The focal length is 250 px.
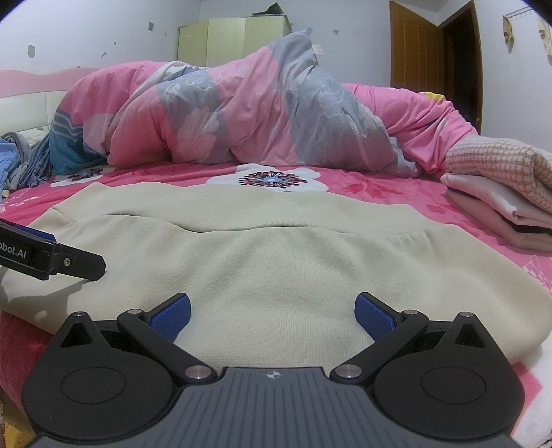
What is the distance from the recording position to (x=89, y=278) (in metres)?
0.140

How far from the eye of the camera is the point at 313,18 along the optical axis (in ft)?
6.119

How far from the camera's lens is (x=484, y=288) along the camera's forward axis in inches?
5.22

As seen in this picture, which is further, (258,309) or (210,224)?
(210,224)

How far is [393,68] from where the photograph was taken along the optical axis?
5.429 ft

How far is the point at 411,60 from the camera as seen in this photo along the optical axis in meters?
1.618

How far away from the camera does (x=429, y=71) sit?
5.575ft

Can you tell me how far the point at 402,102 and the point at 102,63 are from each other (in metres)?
1.742

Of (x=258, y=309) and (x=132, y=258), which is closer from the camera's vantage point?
(x=258, y=309)

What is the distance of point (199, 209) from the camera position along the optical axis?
0.732 feet

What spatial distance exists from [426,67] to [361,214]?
2483mm

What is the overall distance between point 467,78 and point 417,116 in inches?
73.29

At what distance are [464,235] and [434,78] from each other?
255.8cm

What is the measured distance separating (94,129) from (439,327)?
766mm

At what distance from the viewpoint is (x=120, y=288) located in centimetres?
13.9

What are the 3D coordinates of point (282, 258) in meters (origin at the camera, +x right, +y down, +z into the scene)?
(0.006, 0.014, 0.175)

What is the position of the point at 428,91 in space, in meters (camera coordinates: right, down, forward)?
(1.422, -1.358, 1.789)

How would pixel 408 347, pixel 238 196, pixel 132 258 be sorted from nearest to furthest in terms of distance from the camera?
pixel 408 347, pixel 132 258, pixel 238 196

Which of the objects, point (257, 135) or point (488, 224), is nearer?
point (488, 224)

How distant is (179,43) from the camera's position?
70.69 inches

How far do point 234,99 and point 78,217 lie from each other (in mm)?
439

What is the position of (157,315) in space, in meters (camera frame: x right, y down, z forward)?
(-0.047, 0.031, 0.094)

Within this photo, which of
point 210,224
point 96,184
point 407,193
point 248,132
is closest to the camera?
point 210,224
